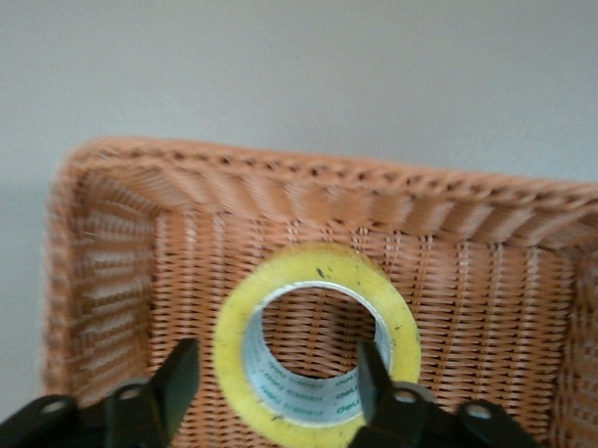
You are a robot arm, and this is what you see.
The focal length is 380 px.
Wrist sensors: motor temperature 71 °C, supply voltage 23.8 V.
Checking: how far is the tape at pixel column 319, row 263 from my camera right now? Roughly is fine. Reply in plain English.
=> The tape at pixel column 319, row 263 lies at roughly 20 centimeters from the camera.
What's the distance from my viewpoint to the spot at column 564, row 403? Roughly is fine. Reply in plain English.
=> In this image, the depth of the spot at column 564, row 403 is roughly 24 centimeters.
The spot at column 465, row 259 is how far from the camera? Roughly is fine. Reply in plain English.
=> The distance between the lens and the spot at column 465, row 259 is 25 centimeters.
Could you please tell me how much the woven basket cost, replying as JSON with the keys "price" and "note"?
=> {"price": null, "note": "Sorry, the price can't be told from the photo."}
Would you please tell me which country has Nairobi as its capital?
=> Kenya
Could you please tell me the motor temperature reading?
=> 71 °C
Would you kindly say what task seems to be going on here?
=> Picking up a roll of tape, it seems.
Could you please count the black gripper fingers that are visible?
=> There are two black gripper fingers visible.
